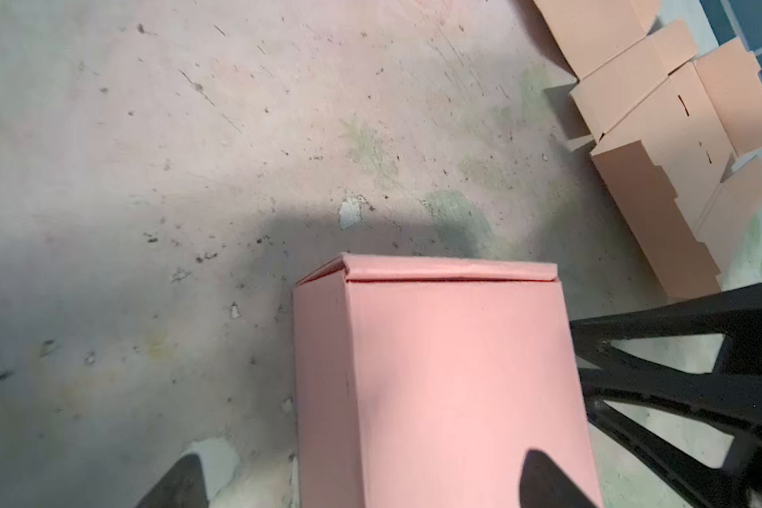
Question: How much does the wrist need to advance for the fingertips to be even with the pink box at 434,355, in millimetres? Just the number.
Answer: 44

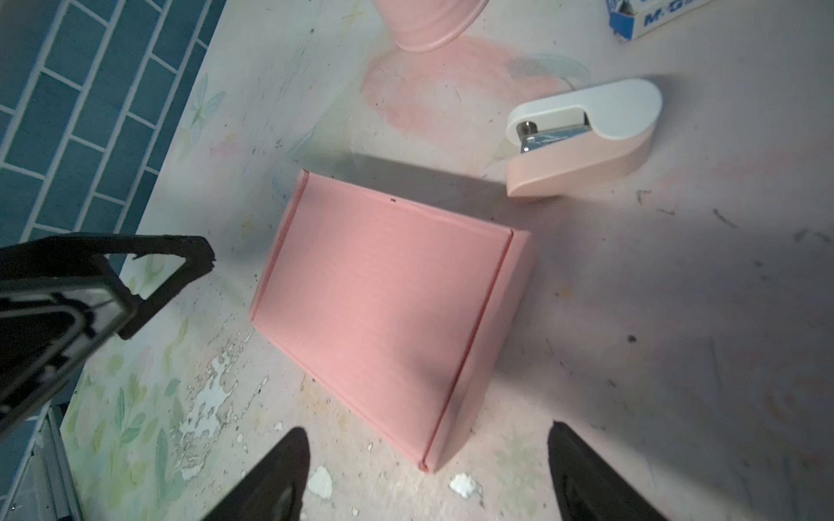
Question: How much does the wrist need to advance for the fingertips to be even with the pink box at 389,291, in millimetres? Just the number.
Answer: 67

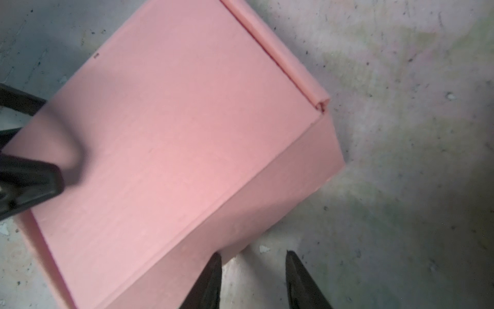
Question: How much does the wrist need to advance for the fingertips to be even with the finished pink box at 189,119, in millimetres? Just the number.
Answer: 19

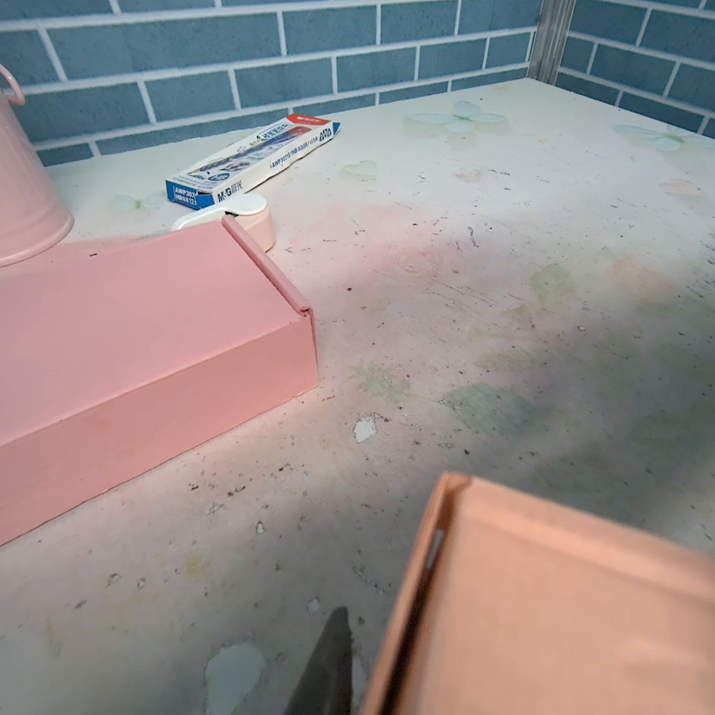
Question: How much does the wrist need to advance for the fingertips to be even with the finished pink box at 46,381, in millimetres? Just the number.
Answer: 77

